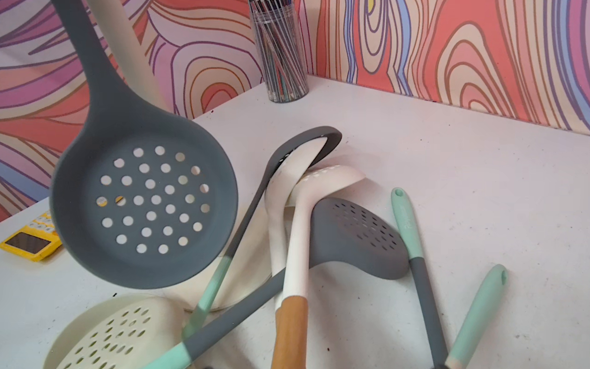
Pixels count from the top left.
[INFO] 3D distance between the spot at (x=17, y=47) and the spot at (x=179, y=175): 47.2 centimetres
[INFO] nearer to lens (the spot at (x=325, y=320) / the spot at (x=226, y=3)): The spot at (x=325, y=320)
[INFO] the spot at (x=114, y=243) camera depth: 23.0 centimetres
